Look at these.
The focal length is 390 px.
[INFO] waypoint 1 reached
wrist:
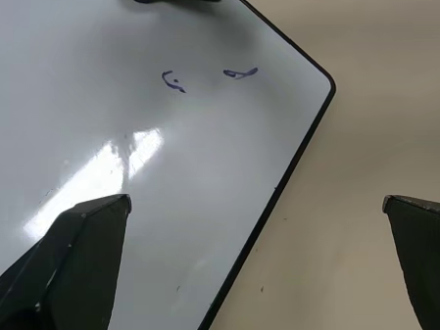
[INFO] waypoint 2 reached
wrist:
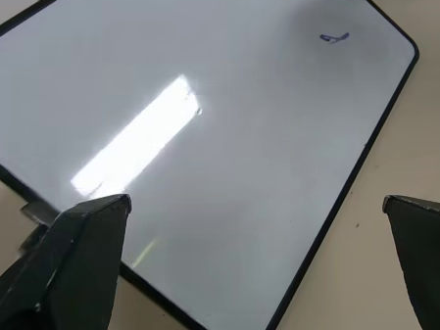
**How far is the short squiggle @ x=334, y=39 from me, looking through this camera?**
27.2 cm

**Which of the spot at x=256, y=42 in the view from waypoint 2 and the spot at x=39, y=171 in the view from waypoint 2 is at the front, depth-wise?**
The spot at x=39, y=171 in the view from waypoint 2

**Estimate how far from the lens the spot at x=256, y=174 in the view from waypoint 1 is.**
23.5 cm

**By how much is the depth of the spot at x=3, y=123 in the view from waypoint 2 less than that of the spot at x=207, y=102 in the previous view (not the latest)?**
7.4 cm

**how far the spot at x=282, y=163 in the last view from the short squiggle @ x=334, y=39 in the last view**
11.4 cm

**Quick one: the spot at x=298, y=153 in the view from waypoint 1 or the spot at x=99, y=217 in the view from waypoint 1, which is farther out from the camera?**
The spot at x=298, y=153 in the view from waypoint 1

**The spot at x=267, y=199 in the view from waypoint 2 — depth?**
20.3 cm

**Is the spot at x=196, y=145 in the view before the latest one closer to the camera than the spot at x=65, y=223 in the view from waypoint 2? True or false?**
False

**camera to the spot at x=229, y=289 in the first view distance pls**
19.8 cm

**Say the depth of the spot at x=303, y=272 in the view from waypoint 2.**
19.5 cm

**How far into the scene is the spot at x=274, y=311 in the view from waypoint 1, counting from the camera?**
18.7 cm

